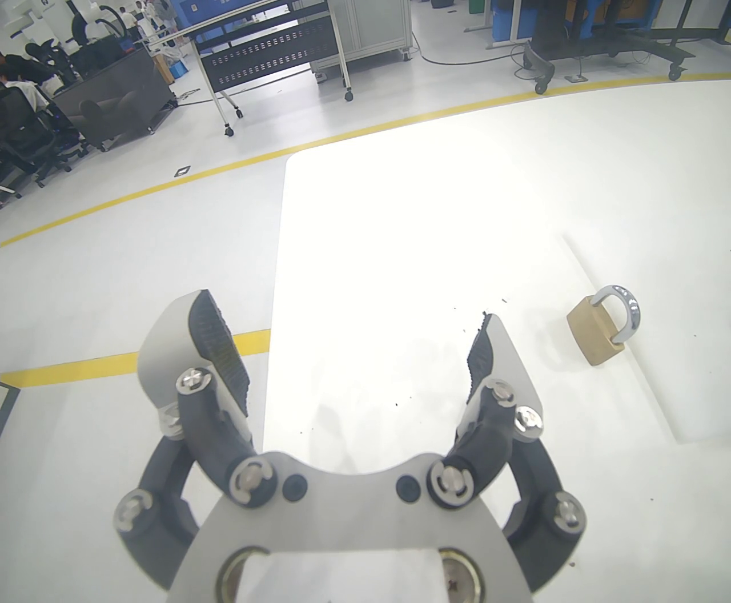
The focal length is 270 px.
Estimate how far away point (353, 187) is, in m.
0.379
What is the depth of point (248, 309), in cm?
116.4
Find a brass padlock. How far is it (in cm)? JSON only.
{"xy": [600, 340], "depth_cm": 18.9}
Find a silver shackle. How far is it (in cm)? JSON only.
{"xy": [630, 327], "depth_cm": 17.2}
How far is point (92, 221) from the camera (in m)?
1.964
